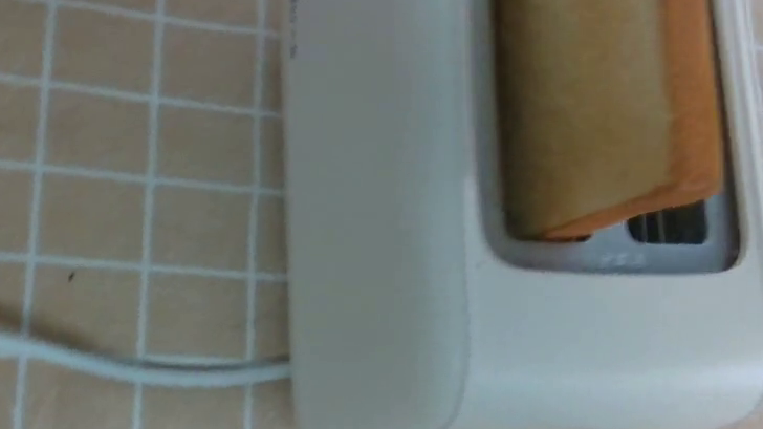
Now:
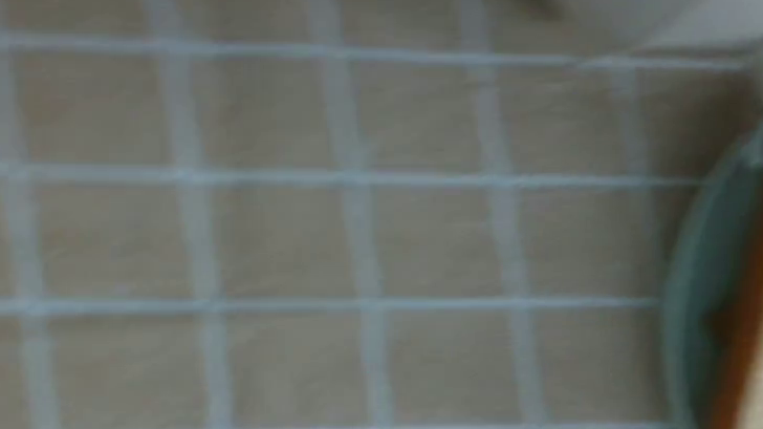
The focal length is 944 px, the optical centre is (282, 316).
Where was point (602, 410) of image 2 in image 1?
out of view
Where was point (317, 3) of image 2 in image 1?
[126, 414]
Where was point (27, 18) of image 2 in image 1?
out of view
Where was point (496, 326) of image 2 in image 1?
out of view
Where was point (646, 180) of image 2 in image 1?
out of view
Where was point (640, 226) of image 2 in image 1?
out of view
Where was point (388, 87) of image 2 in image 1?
out of view
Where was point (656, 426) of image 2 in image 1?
out of view
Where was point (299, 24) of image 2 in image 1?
out of view
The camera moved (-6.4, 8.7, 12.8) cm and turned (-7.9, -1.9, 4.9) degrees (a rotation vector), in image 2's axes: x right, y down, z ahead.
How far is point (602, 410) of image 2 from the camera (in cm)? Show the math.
Match in image 1: out of view, so can't triangulate
Estimated depth ≈ 30.0 cm
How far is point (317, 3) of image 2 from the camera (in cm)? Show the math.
Match in image 1: (126, 414)
Lens distortion: small
Corrected for the turn = (126, 414) rotated by (7.9, 1.9, -4.9) degrees = (162, 295)
Parallax in y = 295 − 3 = 292 px
Pixels from centre = 295 − 316 = -21 px
Depth = (focal length × move down − pixels from centre × move ahead) ÷ parallax = (944 × 8.7 − (-21) × 12.8) ÷ 292 = (8212.8 − (-268.8)) ÷ 292 = 8481.6 ÷ 292 = 29.0 cm
